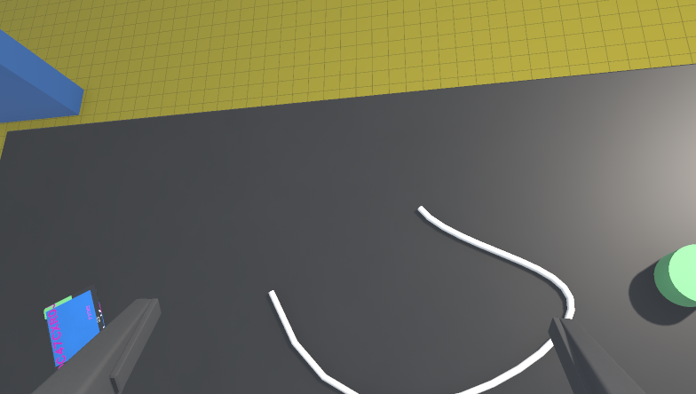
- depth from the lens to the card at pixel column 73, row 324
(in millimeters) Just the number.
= 429
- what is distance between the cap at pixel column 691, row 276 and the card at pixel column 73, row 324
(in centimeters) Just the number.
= 48.8
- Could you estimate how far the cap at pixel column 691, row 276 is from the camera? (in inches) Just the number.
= 12.6
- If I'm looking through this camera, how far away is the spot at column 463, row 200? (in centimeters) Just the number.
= 39.3
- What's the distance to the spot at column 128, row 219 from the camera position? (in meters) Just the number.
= 0.452
